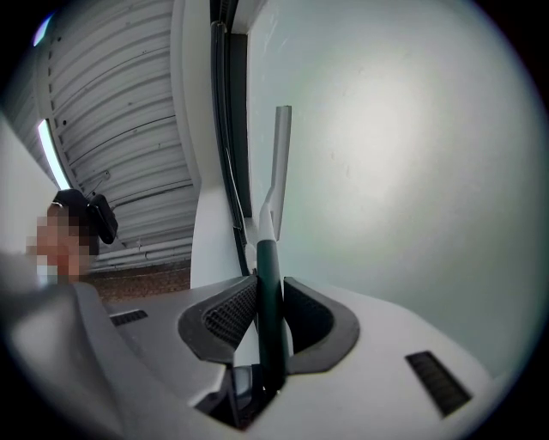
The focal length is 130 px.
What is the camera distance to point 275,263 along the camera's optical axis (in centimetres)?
10.8

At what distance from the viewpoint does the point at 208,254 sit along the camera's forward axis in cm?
61.1

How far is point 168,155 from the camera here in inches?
42.96

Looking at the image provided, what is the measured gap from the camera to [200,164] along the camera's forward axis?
106.3 centimetres

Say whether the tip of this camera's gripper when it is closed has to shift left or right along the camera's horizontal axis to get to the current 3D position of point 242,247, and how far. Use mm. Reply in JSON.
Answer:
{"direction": "left", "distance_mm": 136}

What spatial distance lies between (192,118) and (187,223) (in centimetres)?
145.5

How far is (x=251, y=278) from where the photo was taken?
0.095m

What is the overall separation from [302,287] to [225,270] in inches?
22.67

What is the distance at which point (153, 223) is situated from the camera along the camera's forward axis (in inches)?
58.87

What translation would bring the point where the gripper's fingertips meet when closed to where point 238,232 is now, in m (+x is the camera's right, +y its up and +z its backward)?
(-0.164, -0.030, -0.533)

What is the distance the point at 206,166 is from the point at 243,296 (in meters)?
1.287

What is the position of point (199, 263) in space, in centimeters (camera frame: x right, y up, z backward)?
(-36.1, -23.4, -57.0)

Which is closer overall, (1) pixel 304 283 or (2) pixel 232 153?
(1) pixel 304 283

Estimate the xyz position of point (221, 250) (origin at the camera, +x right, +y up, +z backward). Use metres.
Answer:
(-0.265, -0.179, -0.636)

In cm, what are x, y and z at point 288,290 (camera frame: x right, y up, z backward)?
(1.2, -5.6, -8.9)

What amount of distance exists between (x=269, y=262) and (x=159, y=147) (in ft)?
5.419

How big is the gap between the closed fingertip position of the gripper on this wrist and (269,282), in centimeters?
0.9

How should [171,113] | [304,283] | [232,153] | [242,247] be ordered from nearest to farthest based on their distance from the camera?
[304,283] → [232,153] → [242,247] → [171,113]

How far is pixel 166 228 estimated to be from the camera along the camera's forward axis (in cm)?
164.6

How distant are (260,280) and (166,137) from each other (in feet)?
5.269

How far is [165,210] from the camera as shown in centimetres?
146.9

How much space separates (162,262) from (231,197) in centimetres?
195.0

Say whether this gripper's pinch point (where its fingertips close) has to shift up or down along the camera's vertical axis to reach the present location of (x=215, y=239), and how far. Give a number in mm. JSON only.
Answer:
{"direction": "down", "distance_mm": 77}

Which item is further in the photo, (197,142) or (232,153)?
(197,142)

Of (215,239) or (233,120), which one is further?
(215,239)

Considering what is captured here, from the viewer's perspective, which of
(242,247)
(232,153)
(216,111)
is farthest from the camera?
(242,247)

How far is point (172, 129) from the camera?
94.5cm
